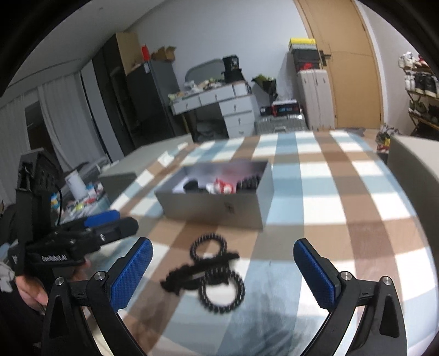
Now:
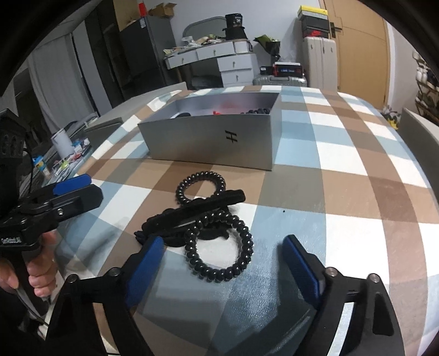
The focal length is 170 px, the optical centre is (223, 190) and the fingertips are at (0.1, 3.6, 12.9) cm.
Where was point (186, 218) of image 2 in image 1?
[198, 272]
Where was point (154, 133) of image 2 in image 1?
[168, 201]
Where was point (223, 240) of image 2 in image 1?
[225, 285]
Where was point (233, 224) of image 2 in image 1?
[230, 276]
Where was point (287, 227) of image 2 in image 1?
[272, 275]
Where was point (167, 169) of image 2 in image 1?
[181, 230]
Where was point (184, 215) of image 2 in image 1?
[196, 270]
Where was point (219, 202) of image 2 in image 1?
[221, 261]
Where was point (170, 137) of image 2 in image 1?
[181, 205]
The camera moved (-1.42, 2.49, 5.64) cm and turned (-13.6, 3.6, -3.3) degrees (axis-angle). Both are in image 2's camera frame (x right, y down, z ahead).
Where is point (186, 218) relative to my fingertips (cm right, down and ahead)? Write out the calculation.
In image 1: (198, 272)
Lens distortion: small
Without the rotation = (198, 272) rotated by (13.6, -3.6, 3.3) degrees = (186, 226)
Shift in y = 226 − 218 = 8 px, too small to triangulate
Depth ≈ 14.0 cm
Right of the camera ≈ -3.2 cm
Down from the camera ≈ 2.4 cm
From the fingertips = (right, down, depth) − fingertips = (-3.2, 2.4, 14.0) − (0.1, 3.6, 12.9) = (-3.3, -1.2, 1.1) cm
Between the fingers? maybe
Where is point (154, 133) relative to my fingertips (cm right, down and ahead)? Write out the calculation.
In image 1: (168, 201)
Lens distortion: too large to triangulate
Depth ≈ 20.6 cm
Right of the camera ≈ -9.4 cm
Down from the camera ≈ -7.7 cm
From the fingertips = (right, down, depth) − fingertips = (-9.4, -7.7, 20.6) − (0.1, 3.6, 12.9) = (-9.5, -11.3, 7.7) cm
Between the fingers? no
